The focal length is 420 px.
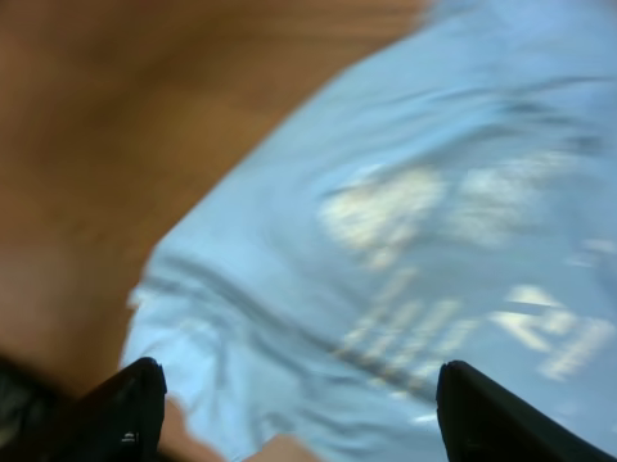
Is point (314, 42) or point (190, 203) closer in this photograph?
point (314, 42)

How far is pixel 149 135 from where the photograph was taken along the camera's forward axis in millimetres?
397

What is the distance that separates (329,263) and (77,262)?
283 mm

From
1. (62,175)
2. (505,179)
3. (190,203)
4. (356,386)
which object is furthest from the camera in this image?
(62,175)

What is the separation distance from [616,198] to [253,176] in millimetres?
274

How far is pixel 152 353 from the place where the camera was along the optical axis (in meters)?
0.430

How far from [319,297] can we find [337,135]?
5.47 inches

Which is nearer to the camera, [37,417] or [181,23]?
[181,23]

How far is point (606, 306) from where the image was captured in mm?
300

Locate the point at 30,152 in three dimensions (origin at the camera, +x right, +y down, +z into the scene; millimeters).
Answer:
(-305, -87, 446)

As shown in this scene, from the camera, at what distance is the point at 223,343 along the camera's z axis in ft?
1.320

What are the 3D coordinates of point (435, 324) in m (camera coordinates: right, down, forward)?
(0.102, 0.075, 0.338)

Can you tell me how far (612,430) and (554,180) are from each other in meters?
0.189

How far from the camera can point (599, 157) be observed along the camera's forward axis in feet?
0.950

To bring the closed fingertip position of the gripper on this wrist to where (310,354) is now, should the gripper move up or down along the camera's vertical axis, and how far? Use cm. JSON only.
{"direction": "down", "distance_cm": 7.7}

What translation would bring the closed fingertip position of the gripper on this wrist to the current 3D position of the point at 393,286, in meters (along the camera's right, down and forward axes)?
(0.072, 0.012, 0.250)

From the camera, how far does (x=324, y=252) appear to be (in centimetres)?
35.9

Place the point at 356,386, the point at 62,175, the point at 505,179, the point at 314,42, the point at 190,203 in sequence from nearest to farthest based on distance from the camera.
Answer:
the point at 505,179 → the point at 314,42 → the point at 356,386 → the point at 190,203 → the point at 62,175

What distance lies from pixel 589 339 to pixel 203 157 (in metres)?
0.344

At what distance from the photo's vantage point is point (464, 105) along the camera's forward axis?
311 mm

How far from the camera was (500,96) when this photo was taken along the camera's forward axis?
0.303 meters

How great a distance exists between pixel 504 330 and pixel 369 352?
108 mm

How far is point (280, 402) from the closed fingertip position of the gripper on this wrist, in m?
0.324

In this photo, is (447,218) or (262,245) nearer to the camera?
(447,218)

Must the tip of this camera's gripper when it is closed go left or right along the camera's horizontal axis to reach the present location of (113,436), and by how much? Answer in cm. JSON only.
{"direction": "left", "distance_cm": 3.2}

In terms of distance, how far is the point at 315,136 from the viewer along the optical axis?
1.143ft

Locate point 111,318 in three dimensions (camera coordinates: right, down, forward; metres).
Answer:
(-0.212, 0.094, 0.441)
